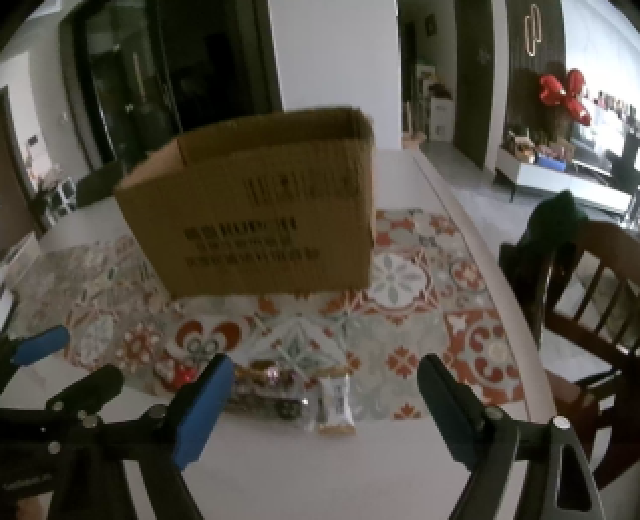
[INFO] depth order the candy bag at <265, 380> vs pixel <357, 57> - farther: pixel <357, 57>
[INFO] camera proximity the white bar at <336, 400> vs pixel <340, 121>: white bar at <336, 400>
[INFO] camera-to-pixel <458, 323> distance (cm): 21.5
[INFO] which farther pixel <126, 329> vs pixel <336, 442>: pixel <126, 329>
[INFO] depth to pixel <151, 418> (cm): 6.0
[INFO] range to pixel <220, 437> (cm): 16.0
